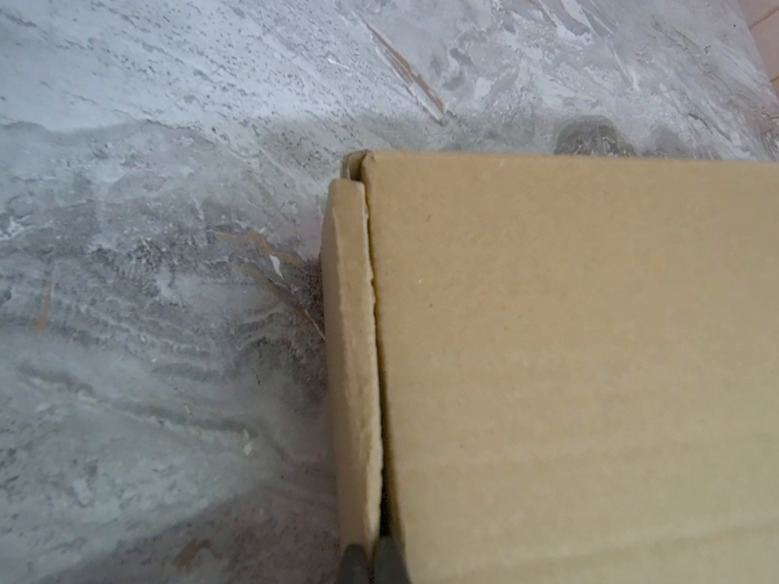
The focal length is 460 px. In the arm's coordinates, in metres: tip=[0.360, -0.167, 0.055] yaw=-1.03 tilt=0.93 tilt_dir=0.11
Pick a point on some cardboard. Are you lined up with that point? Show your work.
Cardboard: at (702, 377)
Going straight down, the gripper lands at: (288, 548)
Offset right in the image ≈ 0.087 m
Offset up in the image ≈ 0.041 m
Image right, in the arm's axes = (cos(yaw), sin(yaw)) = (cos(-1.03), sin(-1.03)) = (0.515, -0.857)
Image up, in the arm's axes = (-sin(yaw), cos(yaw)) = (0.857, 0.515)
Move = offset right * image right + offset up * image up = 0.087 * (0.515, -0.857) + 0.041 * (0.857, 0.515) = (0.080, -0.053) m
Target = tip + move = (0.360, -0.167) + (0.080, -0.053) = (0.440, -0.220) m
Length of the move = sqrt(0.080^2 + (-0.053)^2) = 0.096 m
Lined up (within 0.02 m)? 0.096 >= 0.02, so no
